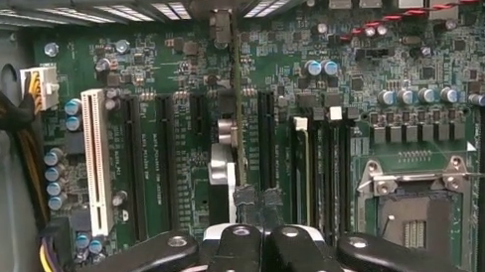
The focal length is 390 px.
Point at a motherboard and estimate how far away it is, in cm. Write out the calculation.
Location: (302, 121)
Endpoints: (43, 122), (480, 127)
Apparent size = √((480 − 43)² + (127 − 122)²) = 437 px
Physical size ≈ 27.5 cm
Depth = focal length × physical size / apparent size = 390 × 27.5 / 437 = 24.5 cm
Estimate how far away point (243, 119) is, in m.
0.240
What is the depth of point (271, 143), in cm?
23.9
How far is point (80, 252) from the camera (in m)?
0.235
